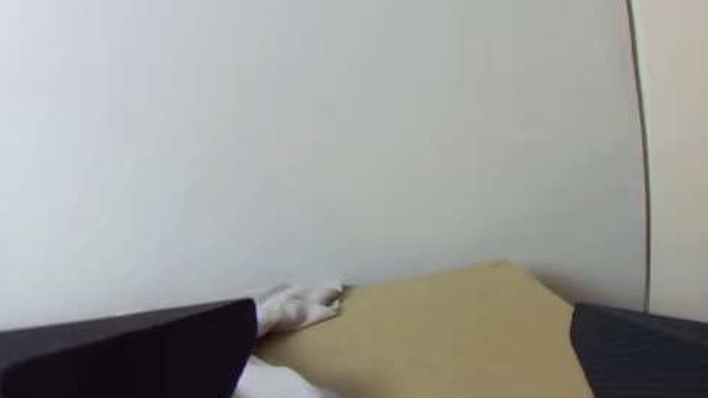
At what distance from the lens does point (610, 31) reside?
0.59 metres

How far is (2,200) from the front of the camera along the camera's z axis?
1.771 ft

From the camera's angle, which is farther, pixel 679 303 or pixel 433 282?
pixel 679 303

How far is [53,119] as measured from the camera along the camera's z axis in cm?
53.5

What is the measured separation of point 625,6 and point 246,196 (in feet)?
1.84

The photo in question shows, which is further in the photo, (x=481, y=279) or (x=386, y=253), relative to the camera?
(x=386, y=253)

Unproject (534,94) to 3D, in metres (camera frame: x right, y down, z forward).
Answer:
(0.226, -0.132, 0.599)

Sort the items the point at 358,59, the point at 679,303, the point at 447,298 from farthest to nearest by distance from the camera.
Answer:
1. the point at 679,303
2. the point at 358,59
3. the point at 447,298

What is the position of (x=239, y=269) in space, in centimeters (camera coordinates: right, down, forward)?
(-13.8, 8.4, 59.4)

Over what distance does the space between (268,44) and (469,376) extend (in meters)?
0.41

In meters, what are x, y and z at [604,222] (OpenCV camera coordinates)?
(0.349, 0.035, 0.645)

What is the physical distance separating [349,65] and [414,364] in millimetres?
343

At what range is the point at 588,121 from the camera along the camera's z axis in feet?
2.02

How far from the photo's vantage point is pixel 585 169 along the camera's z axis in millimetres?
626

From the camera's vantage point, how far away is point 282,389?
0.32 meters

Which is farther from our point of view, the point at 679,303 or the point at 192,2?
the point at 679,303

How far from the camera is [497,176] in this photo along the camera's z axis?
61.3 cm

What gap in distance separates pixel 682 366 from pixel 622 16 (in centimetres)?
68.0

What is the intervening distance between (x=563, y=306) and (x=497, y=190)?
0.22m

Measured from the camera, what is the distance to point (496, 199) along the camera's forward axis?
2.026ft

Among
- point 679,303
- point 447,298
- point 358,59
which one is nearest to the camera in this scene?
point 447,298

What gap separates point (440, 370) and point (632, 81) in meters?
0.50

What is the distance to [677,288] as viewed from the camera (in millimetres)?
664
